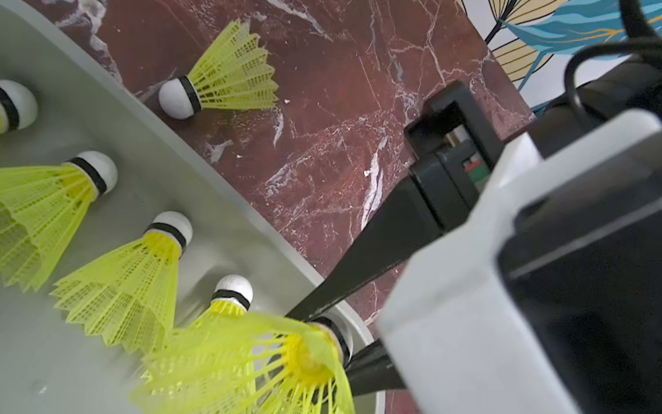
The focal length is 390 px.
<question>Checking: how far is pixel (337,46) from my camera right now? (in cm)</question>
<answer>42.0</answer>
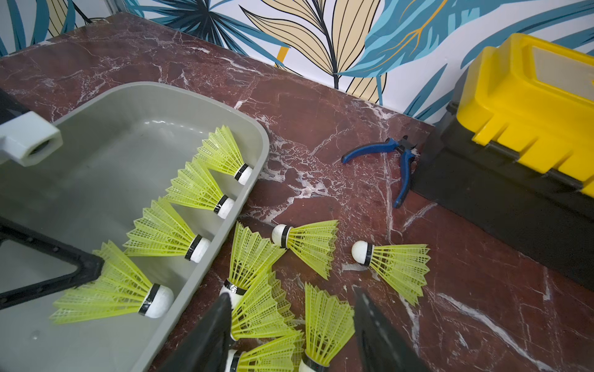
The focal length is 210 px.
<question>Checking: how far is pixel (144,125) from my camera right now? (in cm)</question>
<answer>34.7</answer>
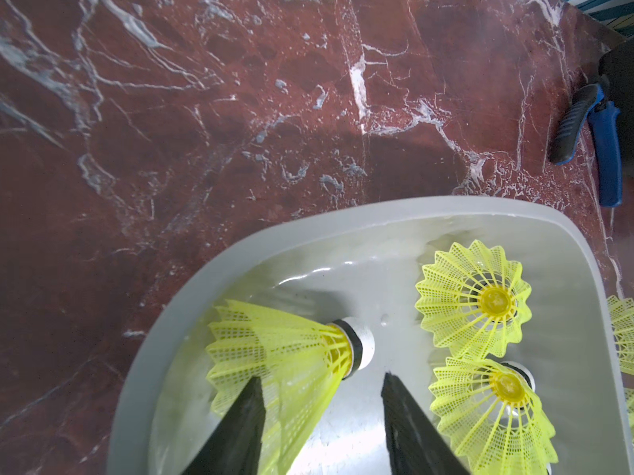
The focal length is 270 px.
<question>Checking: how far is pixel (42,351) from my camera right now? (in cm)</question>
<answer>11.0</answer>
